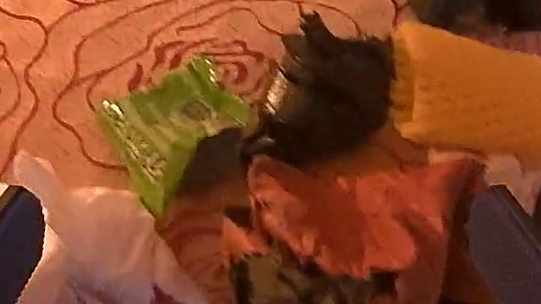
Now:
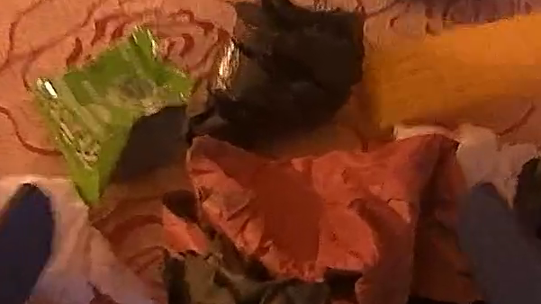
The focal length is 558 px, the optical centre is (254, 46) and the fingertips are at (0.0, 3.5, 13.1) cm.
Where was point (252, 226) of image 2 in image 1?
[308, 233]
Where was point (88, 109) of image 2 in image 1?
[154, 129]
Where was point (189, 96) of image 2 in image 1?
[245, 120]
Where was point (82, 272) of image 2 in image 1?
[147, 275]
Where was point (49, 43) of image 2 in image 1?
[111, 66]
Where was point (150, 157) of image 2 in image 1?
[207, 175]
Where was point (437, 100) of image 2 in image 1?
[466, 128]
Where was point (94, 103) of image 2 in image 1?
[159, 124]
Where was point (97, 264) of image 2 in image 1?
[161, 268]
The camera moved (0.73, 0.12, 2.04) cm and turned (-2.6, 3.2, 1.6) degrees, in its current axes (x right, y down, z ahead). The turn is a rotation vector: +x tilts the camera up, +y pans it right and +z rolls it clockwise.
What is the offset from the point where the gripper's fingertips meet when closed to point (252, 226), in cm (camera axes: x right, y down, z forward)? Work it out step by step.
Same point in image 1: (308, 233)
Lens distortion: too large to triangulate
Depth ≈ 11.6 cm
Right of the camera ≈ 0.0 cm
Down from the camera ≈ 3.9 cm
Offset = (right, down, depth) − fingertips = (0.0, 3.9, 11.6) − (0.0, 3.5, 13.1) = (0.0, 0.4, -1.5) cm
Is that point where the fingertips would close? yes
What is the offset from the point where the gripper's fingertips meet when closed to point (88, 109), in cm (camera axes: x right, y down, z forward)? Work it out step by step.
Same point in image 1: (154, 129)
Lens distortion: too large to triangulate
Depth ≈ 17.2 cm
Right of the camera ≈ -5.3 cm
Down from the camera ≈ 2.0 cm
Offset = (right, down, depth) − fingertips = (-5.3, 2.0, 17.2) − (0.0, 3.5, 13.1) = (-5.3, -1.5, 4.1) cm
Is that point where the fingertips would close? no
